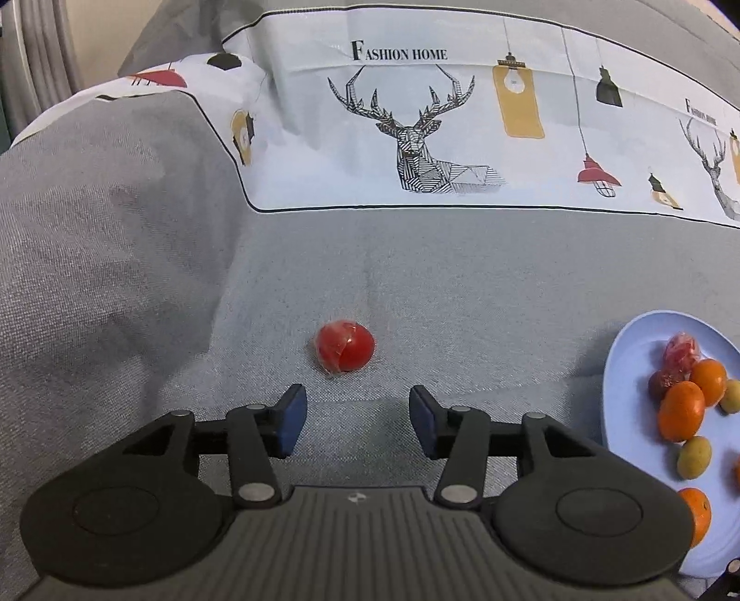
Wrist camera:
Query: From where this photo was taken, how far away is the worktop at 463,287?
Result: I'd say 24.8 cm.
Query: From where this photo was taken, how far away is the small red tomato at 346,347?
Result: I'd say 19.0 cm.
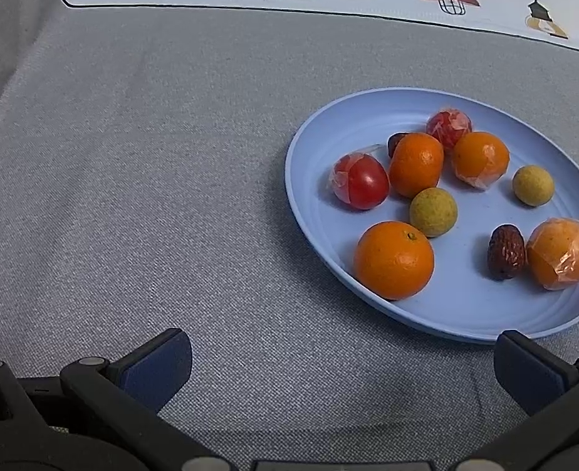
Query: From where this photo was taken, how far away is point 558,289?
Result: I'd say 21.8 cm.
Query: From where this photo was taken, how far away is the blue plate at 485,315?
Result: I'd say 21.7 cm.
